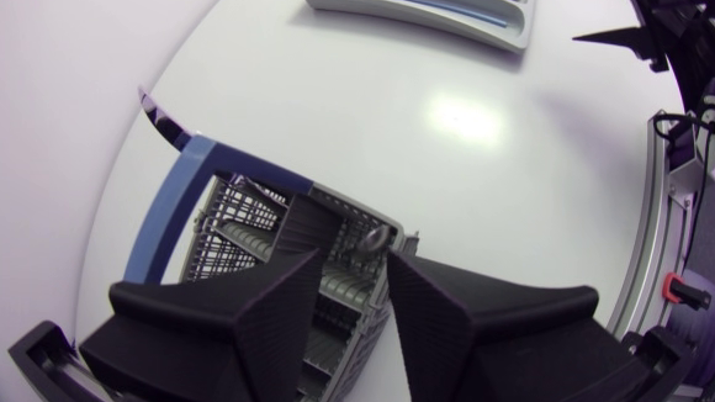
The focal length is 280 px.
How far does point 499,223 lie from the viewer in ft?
0.831

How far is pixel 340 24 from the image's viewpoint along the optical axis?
0.360 metres

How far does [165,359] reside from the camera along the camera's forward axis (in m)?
0.034

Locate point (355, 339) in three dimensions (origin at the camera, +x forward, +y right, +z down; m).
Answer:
(0.154, -0.001, 0.083)

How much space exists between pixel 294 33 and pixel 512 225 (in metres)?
0.409

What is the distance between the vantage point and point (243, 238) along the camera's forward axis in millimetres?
209

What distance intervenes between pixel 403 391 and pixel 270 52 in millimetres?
492

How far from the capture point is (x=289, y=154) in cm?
32.9

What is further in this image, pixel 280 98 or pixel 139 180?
pixel 139 180

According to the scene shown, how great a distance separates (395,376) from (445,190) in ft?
0.655

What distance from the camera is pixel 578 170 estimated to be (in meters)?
0.238

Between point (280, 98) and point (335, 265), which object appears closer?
point (335, 265)

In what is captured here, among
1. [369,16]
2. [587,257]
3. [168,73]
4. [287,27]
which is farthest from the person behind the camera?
[168,73]

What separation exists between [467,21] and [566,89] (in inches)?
5.95

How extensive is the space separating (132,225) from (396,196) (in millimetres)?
466

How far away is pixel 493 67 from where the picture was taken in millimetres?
287

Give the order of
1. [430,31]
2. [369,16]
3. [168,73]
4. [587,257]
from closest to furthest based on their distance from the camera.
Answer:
[587,257] < [430,31] < [369,16] < [168,73]

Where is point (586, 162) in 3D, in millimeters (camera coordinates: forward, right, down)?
(237, 260, -39)

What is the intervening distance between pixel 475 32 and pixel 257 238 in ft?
1.063

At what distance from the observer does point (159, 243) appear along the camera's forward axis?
84 mm

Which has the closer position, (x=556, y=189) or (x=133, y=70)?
(x=556, y=189)

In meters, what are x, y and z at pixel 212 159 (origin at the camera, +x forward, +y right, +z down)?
(0.097, -0.056, -0.015)

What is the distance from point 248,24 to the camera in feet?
1.383
